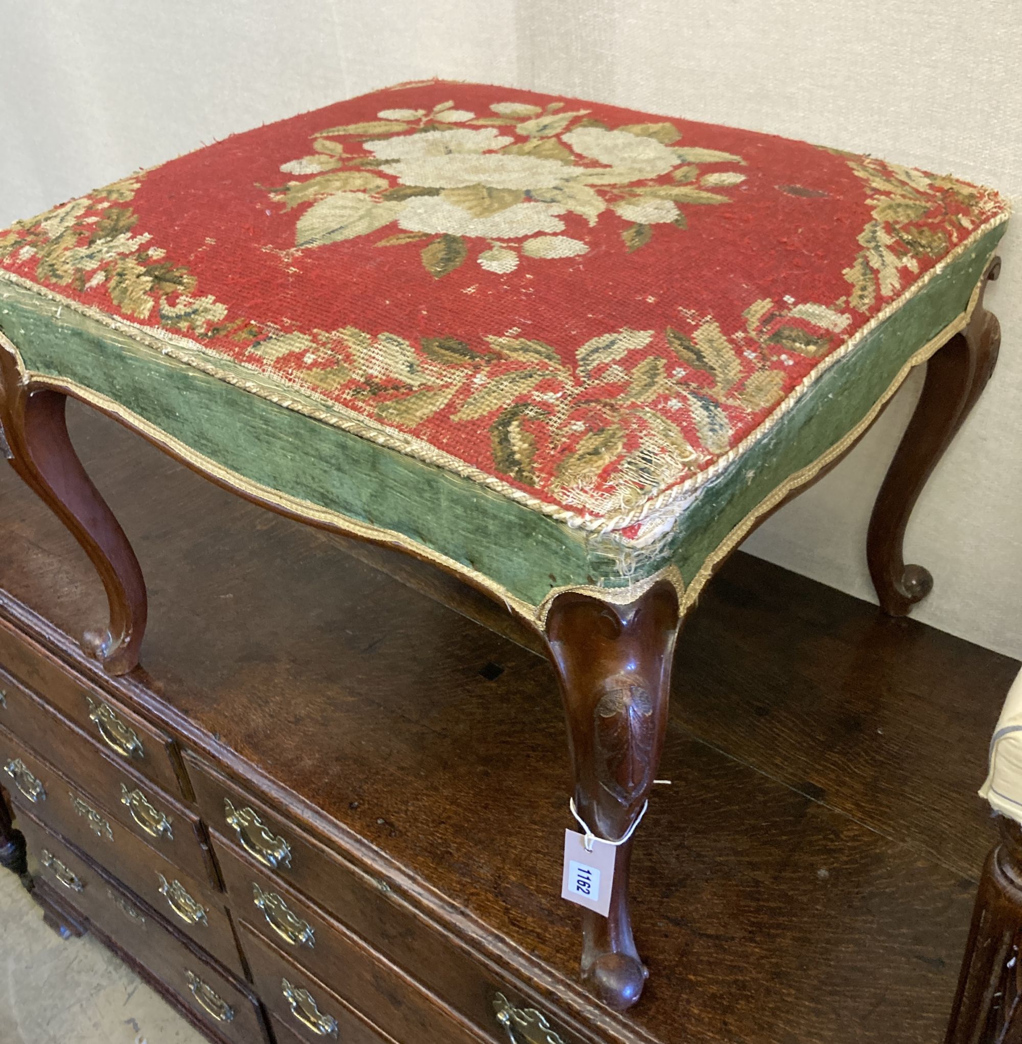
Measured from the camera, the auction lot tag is 102.4cm away.
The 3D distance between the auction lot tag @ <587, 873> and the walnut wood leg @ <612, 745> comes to 13.5cm.
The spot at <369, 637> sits 143.4cm from the camera.
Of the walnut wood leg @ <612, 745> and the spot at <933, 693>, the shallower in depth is the walnut wood leg @ <612, 745>.
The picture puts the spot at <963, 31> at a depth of 117.8cm.
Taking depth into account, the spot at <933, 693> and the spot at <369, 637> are 52.6cm apart.
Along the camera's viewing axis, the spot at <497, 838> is 120.6cm out.
